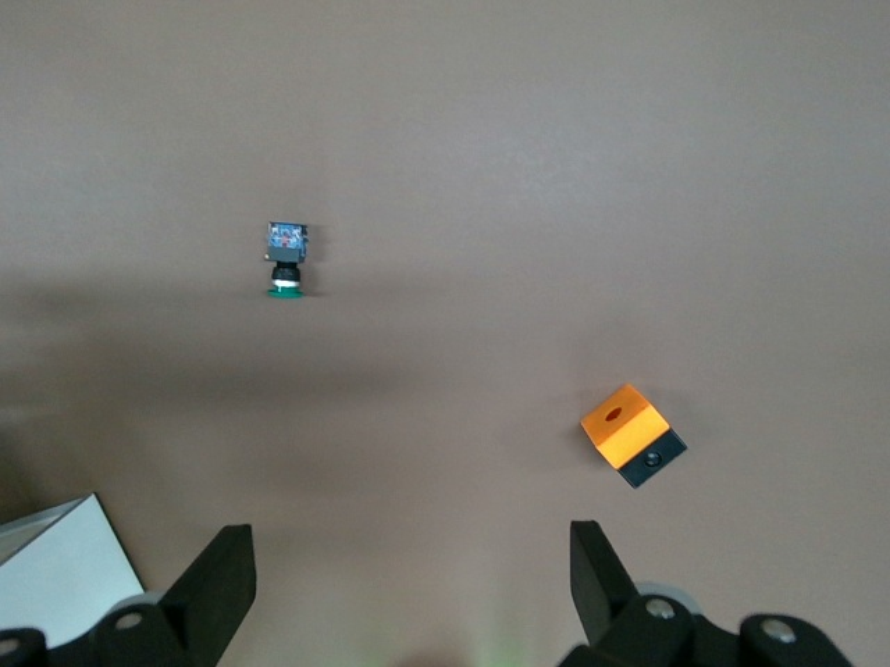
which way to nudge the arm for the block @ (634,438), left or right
right
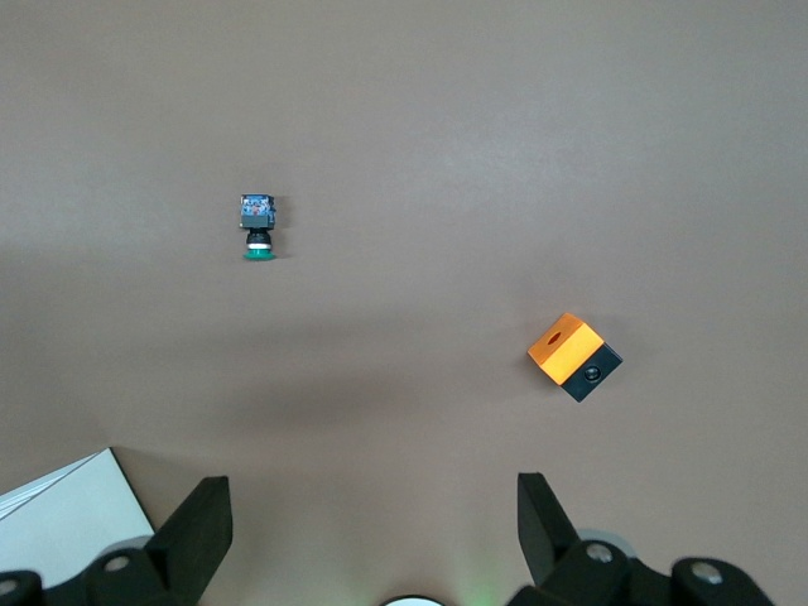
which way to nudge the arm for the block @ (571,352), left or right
right
